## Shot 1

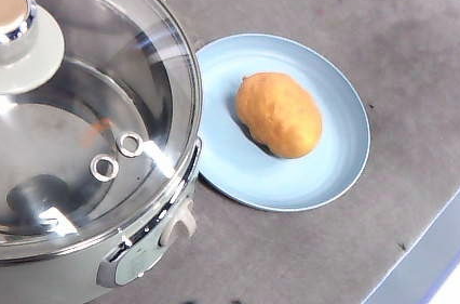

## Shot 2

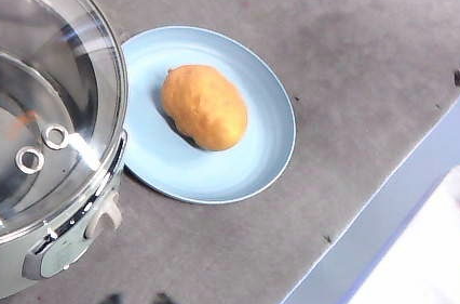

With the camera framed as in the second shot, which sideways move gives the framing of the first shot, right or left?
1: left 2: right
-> 1
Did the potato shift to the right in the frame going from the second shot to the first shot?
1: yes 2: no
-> 1
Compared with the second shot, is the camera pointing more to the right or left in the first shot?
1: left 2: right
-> 1
